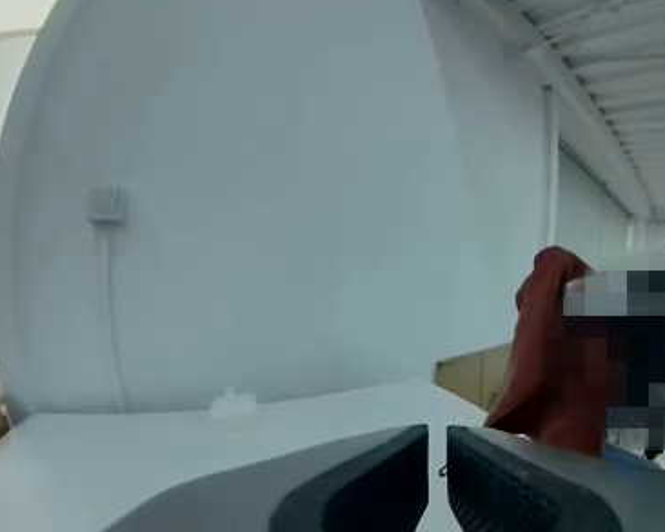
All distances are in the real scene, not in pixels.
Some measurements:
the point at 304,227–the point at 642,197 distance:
190.8 inches
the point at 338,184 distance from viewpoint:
33.5 inches
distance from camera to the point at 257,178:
30.4 inches
